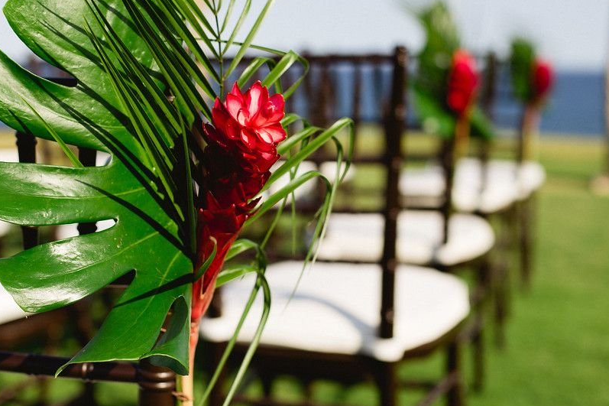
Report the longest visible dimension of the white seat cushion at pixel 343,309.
0.40 m
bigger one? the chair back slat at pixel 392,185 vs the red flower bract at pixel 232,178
the chair back slat
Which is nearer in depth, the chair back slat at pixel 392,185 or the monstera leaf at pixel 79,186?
the monstera leaf
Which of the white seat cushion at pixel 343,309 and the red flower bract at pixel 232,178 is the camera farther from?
the white seat cushion
